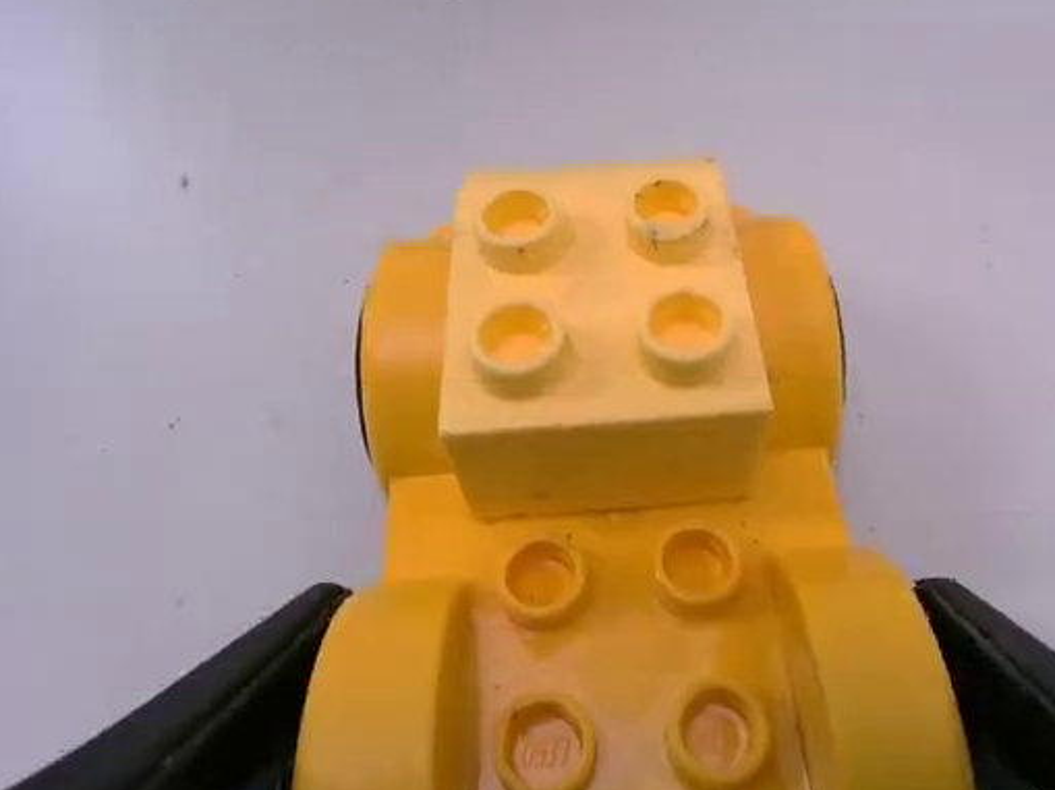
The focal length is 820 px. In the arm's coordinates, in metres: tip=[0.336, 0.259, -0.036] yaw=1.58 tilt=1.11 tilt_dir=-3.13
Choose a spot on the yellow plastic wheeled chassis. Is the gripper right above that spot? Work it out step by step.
Yellow plastic wheeled chassis: at (626, 523)
Where the gripper would land: (636, 629)
Offset right in the picture: about -0.001 m
Offset up in the picture: about 0.005 m
Picture right, in the arm's axes = (cos(yaw), sin(yaw)) = (cos(1.58), sin(1.58)) = (-0.009, 1.000)
Picture up, in the arm's axes = (-sin(yaw), cos(yaw)) = (-1.000, -0.009)
Move = offset right * picture right + offset up * picture up = -0.001 * (-0.009, 1.000) + 0.005 * (-1.000, -0.009) = (-0.005, -0.001) m
Goal = tip + move = (0.336, 0.259) + (-0.005, -0.001) = (0.331, 0.258) m
Distance to move = sqrt((-0.005)^2 + (-0.001)^2) = 0.005 m
Lined up (within 0.02 m)? 0.005 < 0.02, so yes
